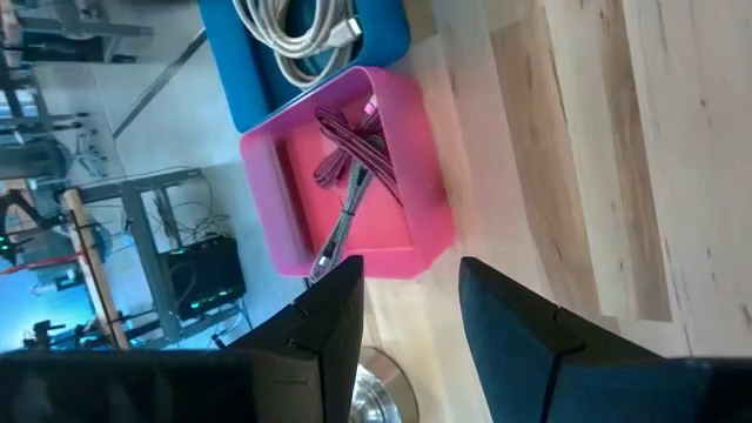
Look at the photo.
Operator: Which way is the pink bin near (299, 206) from the gripper, left or right?
A. right B. left
Robot: B
Operator: How far forward along the approach axis does the pink bin near (299, 206) sit relative to the gripper's fingertips?
A. 65.5 cm B. 172.7 cm C. 106.4 cm D. 40.4 cm
Robot: D
